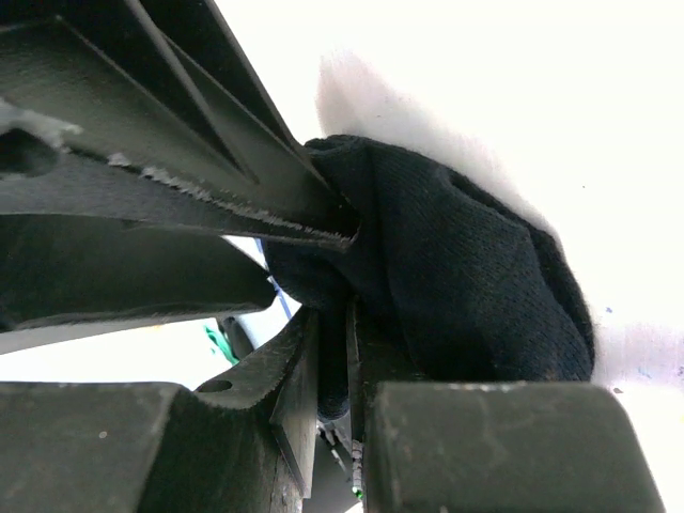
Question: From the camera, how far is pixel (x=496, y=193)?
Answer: 8.8cm

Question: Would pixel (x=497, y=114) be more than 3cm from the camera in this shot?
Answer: yes

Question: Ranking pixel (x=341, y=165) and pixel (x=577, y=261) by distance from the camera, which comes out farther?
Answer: pixel (x=341, y=165)

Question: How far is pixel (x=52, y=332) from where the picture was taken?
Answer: 9.4cm

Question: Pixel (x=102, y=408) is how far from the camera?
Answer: 3.3cm

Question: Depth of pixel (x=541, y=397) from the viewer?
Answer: 3.3cm

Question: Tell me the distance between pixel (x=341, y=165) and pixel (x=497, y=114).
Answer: 4.4cm

